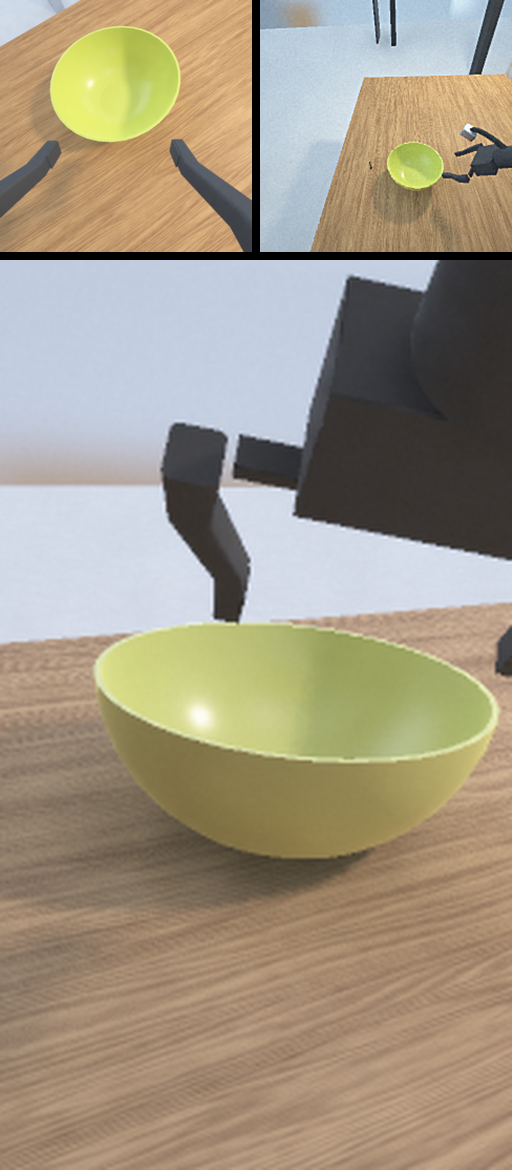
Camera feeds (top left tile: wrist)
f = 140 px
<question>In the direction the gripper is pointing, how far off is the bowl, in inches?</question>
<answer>I'd say 7.7 inches.</answer>
